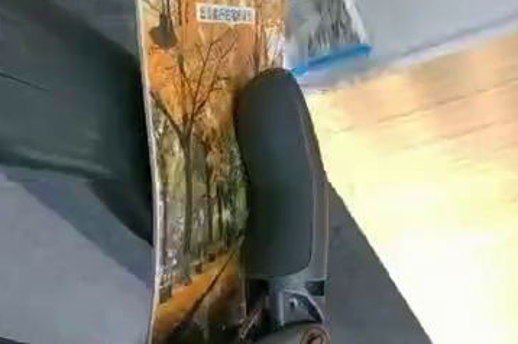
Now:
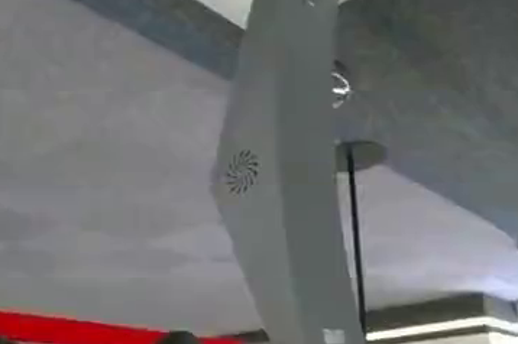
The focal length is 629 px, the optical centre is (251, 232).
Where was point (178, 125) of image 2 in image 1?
[99, 323]
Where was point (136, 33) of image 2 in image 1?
[79, 233]
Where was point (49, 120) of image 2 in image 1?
out of view
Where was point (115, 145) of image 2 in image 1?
[29, 326]
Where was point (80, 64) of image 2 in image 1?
[15, 245]
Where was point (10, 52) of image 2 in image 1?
out of view
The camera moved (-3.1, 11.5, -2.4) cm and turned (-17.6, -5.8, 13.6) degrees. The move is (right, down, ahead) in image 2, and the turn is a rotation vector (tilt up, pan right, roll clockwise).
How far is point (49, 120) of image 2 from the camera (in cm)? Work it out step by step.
Match in image 1: out of view, so can't triangulate
Estimated depth ≈ 210.8 cm
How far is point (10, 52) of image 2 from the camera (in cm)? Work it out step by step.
Match in image 1: out of view, so can't triangulate
Estimated depth ≈ 172.6 cm
